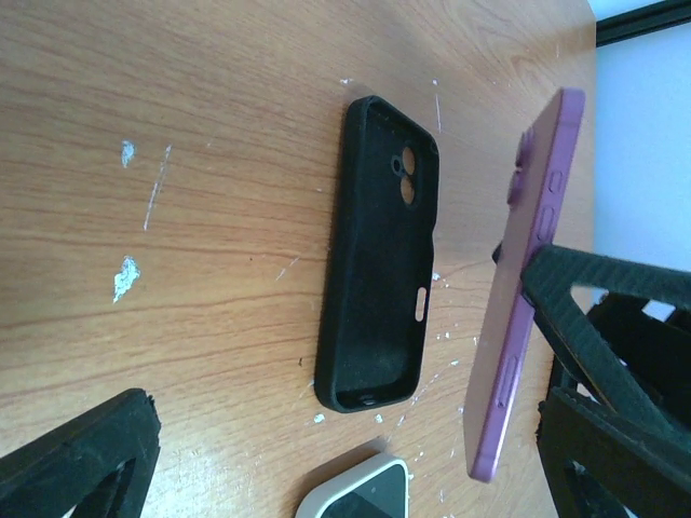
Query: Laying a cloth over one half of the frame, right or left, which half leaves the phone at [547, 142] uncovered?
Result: Left
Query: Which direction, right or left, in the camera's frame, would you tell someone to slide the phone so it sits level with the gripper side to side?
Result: Left
